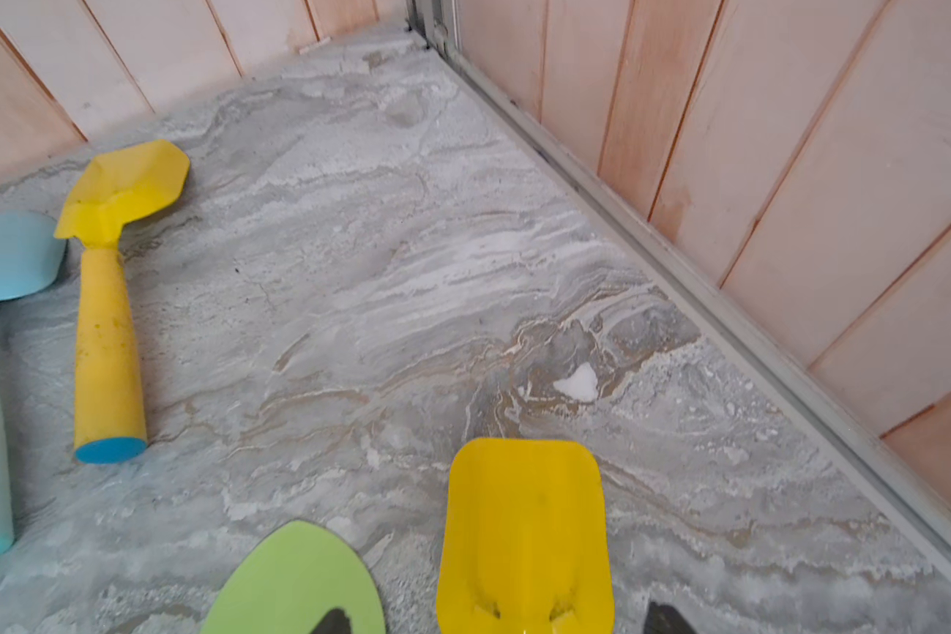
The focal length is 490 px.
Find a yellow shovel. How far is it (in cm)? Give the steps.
Location: (526, 561)
Endpoints: (438, 619), (614, 619)
Size in the image = 614 − 438 = 176 px
Real size ≈ 6.4 cm
Depth = focal length × real size ÷ size in the image = 490 × 6.4 ÷ 176 = 17.8 cm
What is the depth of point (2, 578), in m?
0.207
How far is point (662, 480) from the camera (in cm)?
22.0
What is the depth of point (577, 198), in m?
0.309
